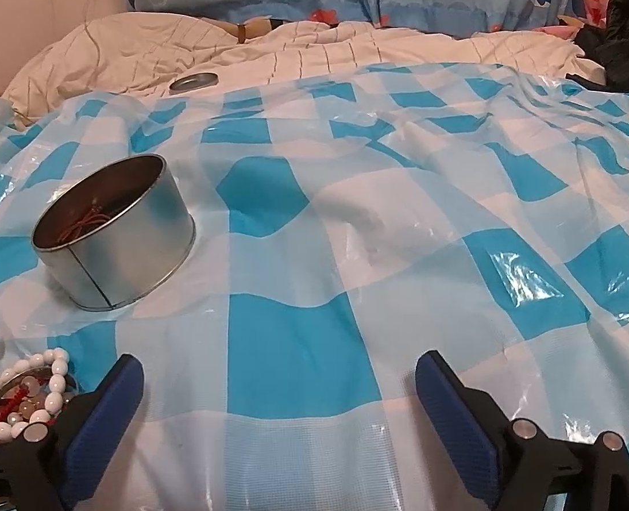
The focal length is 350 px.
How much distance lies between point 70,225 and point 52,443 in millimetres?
197

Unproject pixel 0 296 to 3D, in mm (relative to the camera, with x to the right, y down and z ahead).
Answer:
(-206, 27, 164)

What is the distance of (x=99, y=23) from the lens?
69.4cm

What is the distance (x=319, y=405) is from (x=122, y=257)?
4.86 inches

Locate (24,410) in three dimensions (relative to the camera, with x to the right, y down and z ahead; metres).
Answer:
(-0.123, 0.067, 0.104)

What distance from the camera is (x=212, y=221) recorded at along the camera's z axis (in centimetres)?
21.9

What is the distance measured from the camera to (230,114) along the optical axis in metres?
0.381

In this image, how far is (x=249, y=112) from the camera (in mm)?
384

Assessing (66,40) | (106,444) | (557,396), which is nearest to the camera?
(106,444)

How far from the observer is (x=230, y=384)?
12.7 centimetres

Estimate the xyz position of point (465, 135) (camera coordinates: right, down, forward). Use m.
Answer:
(0.131, -0.102, 0.273)

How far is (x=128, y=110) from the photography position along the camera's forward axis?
1.186 ft

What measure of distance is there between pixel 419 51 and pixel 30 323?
777 mm

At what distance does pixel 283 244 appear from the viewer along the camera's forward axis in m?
0.188

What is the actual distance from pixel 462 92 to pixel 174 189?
0.375 metres

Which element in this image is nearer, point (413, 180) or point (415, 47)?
point (413, 180)

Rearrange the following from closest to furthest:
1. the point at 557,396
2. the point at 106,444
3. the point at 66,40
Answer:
the point at 106,444 < the point at 557,396 < the point at 66,40

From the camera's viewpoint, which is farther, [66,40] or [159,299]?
[66,40]

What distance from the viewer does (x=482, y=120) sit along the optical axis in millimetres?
293

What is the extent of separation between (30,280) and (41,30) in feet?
3.702

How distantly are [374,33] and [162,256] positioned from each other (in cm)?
87.6

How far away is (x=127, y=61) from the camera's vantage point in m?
0.706

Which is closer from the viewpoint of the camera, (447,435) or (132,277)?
(447,435)
